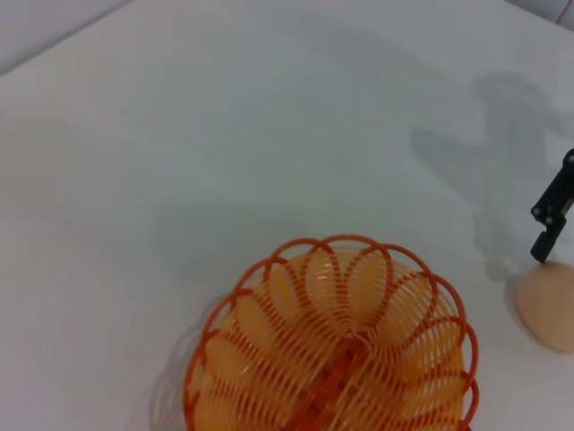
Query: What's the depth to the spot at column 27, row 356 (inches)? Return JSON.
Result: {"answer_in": 11.2}
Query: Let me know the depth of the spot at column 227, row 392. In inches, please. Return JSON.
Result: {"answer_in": 10.6}
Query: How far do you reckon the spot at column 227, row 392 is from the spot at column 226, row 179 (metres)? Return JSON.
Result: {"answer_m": 0.175}
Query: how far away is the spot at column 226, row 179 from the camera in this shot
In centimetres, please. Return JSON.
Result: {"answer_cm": 40.1}
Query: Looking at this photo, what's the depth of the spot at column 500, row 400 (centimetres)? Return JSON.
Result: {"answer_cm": 33.5}
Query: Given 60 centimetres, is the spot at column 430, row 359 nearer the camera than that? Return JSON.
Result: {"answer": true}
